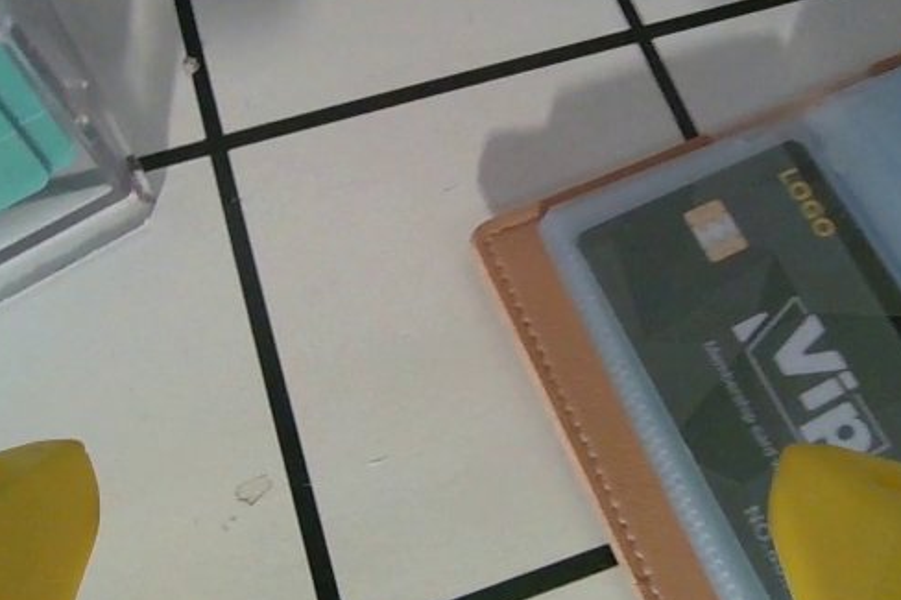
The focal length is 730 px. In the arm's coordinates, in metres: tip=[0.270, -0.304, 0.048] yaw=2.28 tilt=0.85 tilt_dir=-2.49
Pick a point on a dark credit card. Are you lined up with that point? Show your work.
Dark credit card: pixel (776, 335)
Spot straight below the gripper: (414, 489)
Gap right in the picture: about 0.067 m
Gap up in the picture: about 0.027 m
Picture right, in the arm's axes = (cos(yaw), sin(yaw)) = (cos(2.28), sin(2.28)) = (-0.651, 0.759)
Picture up, in the arm's axes = (-sin(yaw), cos(yaw)) = (-0.759, -0.651)
Move = gap right * picture right + gap up * picture up = 0.067 * (-0.651, 0.759) + 0.027 * (-0.759, -0.651) = (-0.064, 0.033) m
Target = tip + move = (0.270, -0.304) + (-0.064, 0.033) = (0.206, -0.271) m
Distance to move = sqrt((-0.064)^2 + 0.033^2) = 0.072 m
Lined up (within 0.02 m)? 0.072 >= 0.02, so no
